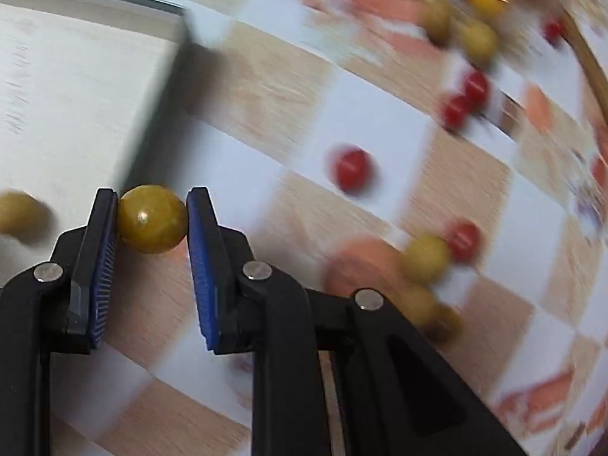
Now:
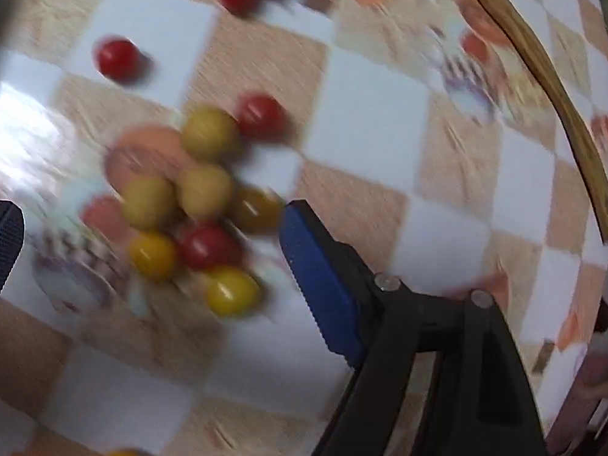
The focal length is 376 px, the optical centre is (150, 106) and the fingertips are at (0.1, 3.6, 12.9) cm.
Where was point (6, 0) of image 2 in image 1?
[205, 62]
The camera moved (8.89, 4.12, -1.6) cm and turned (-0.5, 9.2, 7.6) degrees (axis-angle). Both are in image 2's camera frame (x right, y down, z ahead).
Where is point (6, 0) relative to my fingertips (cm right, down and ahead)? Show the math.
Same point in image 1: (205, 62)
Lens distortion: too large to triangulate
Depth ≈ 22.4 cm
Right of the camera ≈ -9.3 cm
Down from the camera ≈ -6.9 cm
Offset = (right, down, depth) − fingertips = (-9.3, -6.9, 22.4) − (0.1, 3.6, 12.9) = (-9.4, -10.5, 9.5) cm
Between the fingers? no
